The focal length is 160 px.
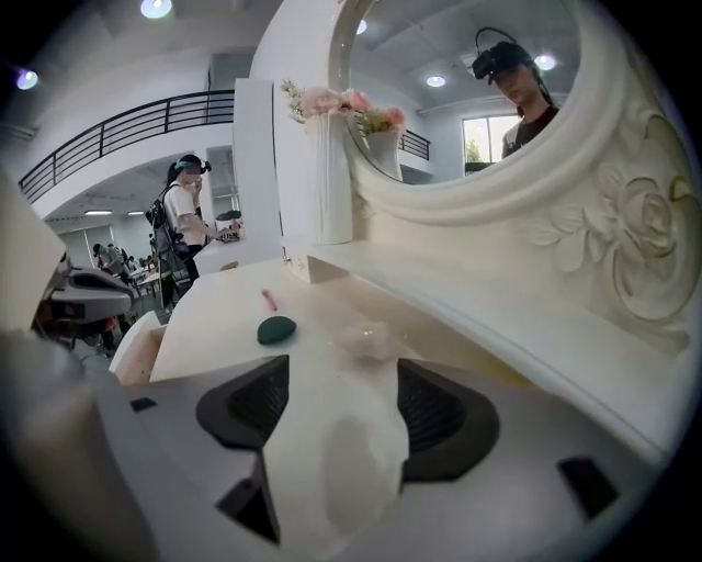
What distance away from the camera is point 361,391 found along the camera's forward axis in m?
0.14

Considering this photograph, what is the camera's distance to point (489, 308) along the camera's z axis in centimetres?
10.2

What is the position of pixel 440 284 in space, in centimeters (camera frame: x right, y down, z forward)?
(9.2, 0.5, 14.4)

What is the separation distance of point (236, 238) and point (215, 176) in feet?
8.25

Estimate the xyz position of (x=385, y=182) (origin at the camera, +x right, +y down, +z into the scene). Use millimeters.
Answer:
(67, -156, 240)

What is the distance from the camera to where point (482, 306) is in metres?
0.11

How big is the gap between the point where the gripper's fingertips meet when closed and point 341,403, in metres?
0.06

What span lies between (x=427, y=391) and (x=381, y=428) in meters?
0.09

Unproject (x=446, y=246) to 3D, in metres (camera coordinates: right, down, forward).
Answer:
(0.137, -0.044, 0.197)

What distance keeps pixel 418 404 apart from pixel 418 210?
225 millimetres

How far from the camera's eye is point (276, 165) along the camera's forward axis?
88.7 cm

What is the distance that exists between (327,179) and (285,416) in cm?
33.0

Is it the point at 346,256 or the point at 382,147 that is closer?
the point at 346,256

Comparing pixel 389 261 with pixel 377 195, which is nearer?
pixel 389 261

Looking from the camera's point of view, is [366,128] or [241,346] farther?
[366,128]

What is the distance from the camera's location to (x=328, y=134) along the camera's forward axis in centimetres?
23.2

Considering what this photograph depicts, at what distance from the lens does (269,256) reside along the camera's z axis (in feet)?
3.56

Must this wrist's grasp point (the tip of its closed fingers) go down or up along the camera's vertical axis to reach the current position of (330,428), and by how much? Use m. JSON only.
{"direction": "down", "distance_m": 0.068}

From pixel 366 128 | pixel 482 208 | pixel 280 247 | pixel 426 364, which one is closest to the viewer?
pixel 426 364

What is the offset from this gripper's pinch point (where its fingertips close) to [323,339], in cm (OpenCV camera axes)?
(-2.0, 2.4, 9.9)

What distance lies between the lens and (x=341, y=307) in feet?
0.89

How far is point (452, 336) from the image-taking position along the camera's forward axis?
0.19m

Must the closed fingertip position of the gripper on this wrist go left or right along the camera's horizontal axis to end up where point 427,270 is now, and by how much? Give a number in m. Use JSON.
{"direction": "right", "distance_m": 0.102}

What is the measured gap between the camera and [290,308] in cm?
27.4

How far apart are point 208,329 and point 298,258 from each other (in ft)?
0.74

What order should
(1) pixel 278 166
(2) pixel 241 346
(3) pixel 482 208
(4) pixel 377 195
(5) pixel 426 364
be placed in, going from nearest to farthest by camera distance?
(5) pixel 426 364
(3) pixel 482 208
(2) pixel 241 346
(4) pixel 377 195
(1) pixel 278 166

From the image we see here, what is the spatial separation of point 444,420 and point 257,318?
0.899 feet
